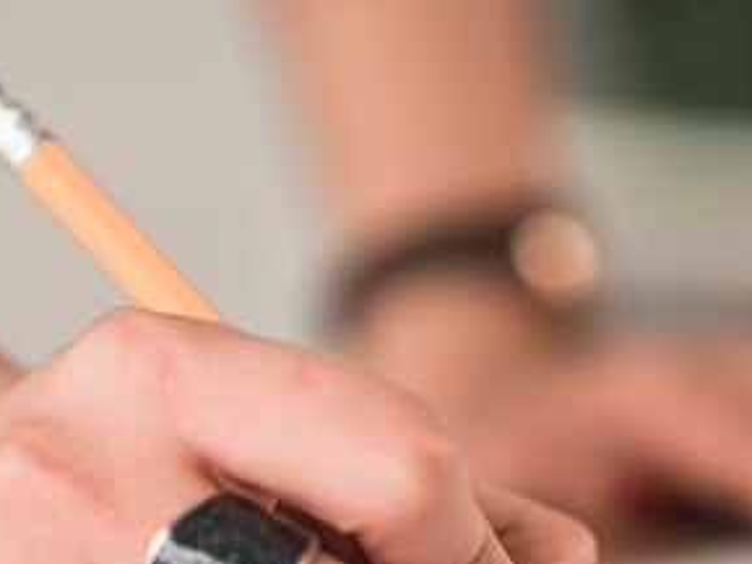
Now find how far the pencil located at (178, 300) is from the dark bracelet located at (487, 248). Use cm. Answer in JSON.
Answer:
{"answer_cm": 33.9}
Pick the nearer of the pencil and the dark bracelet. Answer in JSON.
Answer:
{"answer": "pencil"}
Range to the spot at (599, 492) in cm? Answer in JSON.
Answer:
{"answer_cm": 68.0}
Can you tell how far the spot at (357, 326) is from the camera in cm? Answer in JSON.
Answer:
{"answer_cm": 77.2}
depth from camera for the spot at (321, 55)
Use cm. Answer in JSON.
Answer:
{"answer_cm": 85.9}
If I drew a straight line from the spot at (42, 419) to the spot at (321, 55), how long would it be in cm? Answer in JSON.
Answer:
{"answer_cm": 47.7}
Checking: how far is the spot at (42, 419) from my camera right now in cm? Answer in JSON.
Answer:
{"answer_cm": 39.5}
